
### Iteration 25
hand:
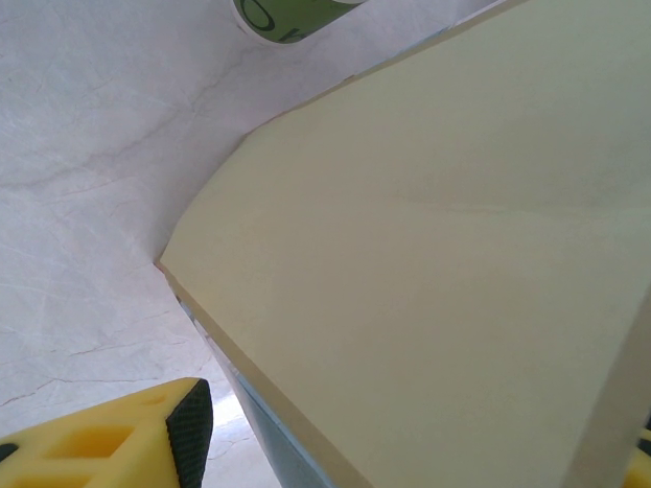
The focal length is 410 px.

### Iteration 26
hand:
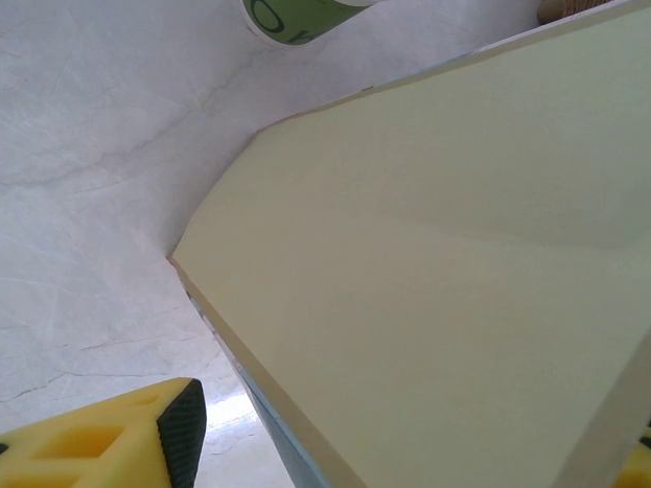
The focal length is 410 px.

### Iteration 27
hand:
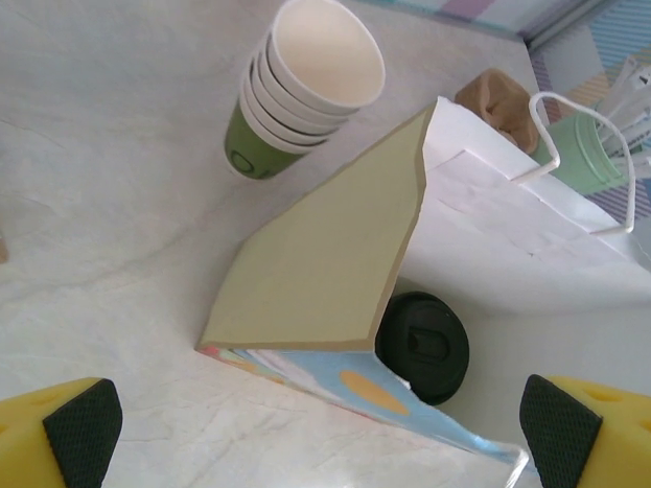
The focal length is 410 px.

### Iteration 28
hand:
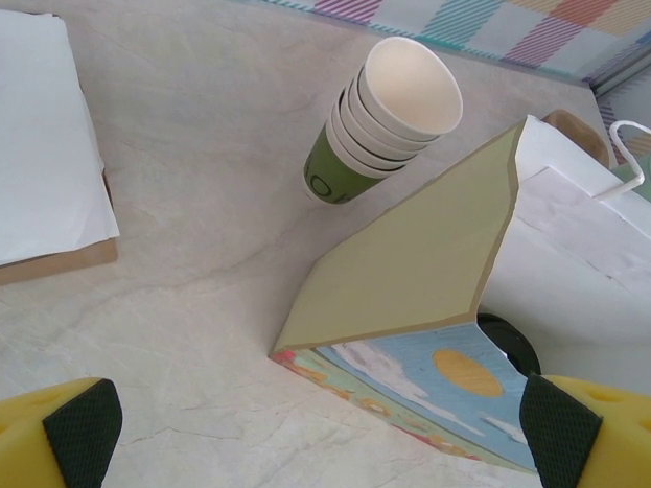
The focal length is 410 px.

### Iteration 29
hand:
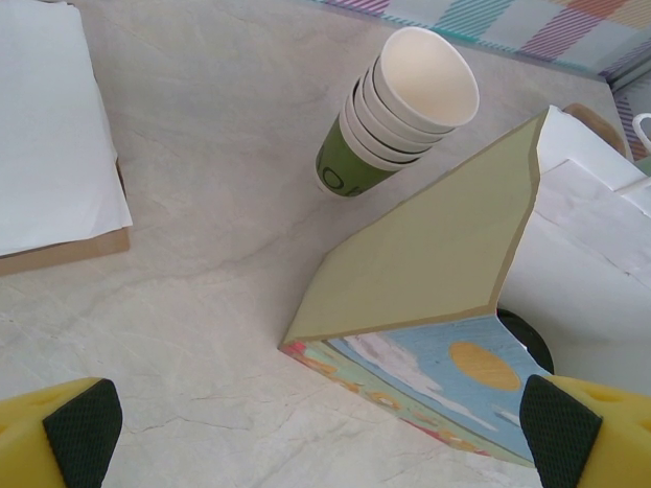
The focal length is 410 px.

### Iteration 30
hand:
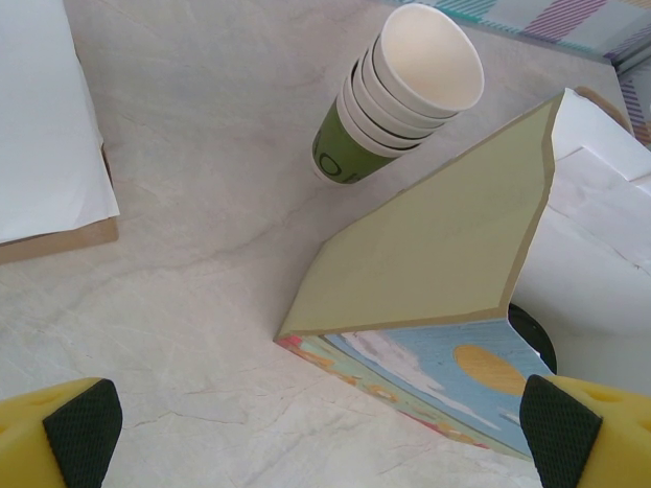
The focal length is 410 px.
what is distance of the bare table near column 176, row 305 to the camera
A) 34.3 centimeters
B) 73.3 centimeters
A)
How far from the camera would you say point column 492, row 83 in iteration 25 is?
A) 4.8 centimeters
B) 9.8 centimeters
B)
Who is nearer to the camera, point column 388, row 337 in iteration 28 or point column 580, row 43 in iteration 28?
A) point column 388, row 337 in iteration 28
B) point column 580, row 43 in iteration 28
A)
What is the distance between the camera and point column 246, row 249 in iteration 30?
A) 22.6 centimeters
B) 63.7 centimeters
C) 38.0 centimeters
C)
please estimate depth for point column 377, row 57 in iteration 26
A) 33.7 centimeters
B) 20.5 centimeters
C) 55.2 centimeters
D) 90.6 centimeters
A)
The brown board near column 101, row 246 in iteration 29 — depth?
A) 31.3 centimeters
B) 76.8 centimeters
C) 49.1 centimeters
A)
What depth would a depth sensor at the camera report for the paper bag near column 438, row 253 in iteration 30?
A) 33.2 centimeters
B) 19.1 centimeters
B)
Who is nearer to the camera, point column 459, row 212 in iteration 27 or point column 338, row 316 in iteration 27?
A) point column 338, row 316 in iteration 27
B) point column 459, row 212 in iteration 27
A)
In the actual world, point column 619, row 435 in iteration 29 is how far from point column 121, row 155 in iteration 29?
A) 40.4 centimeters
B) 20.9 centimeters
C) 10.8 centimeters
A)
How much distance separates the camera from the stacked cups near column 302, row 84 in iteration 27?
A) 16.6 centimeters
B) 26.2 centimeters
B)
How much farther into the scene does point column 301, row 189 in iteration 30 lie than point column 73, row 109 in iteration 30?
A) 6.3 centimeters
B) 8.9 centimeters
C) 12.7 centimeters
C)
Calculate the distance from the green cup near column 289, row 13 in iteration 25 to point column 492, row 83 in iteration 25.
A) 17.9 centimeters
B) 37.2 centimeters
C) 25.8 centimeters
A)
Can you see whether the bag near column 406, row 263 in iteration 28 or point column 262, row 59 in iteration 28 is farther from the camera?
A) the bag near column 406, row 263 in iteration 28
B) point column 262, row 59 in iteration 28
B)
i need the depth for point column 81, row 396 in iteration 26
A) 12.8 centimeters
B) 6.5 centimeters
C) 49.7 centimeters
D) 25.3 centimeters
D)
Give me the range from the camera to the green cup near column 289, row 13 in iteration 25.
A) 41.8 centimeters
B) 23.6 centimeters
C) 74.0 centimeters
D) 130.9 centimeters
B)
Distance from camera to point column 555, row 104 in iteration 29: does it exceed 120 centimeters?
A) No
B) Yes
A)
